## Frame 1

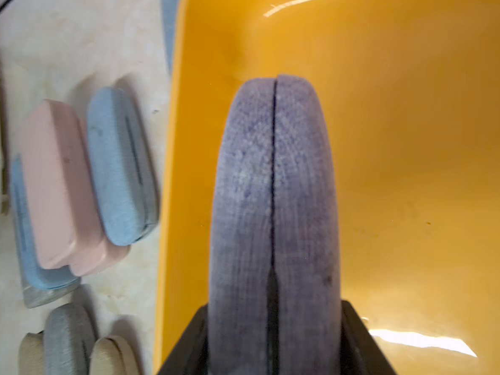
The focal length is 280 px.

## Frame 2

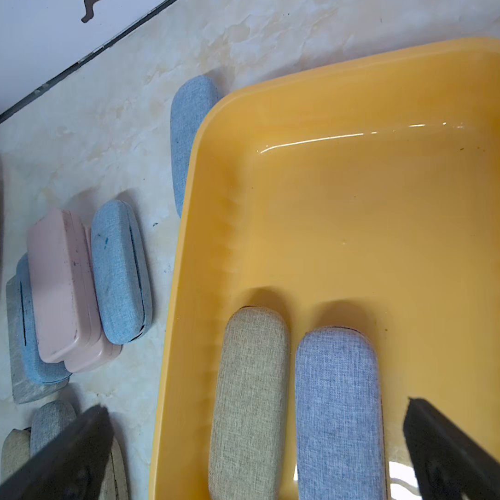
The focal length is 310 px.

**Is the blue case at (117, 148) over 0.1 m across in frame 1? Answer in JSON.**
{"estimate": false}

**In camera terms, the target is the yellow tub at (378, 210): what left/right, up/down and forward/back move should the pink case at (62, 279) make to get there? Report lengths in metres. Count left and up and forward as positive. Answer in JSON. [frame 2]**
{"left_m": -0.326, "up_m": 0.064, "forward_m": -0.087}

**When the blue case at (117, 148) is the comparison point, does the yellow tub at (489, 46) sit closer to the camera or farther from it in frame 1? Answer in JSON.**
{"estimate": "closer"}

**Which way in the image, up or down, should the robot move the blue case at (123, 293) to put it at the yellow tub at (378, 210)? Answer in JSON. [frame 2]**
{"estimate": "up"}

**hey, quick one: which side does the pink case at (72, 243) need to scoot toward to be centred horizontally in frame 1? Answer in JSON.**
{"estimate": "right"}

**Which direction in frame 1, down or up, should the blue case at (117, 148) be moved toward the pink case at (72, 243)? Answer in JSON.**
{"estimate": "down"}

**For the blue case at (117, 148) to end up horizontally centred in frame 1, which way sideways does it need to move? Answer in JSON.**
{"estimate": "right"}

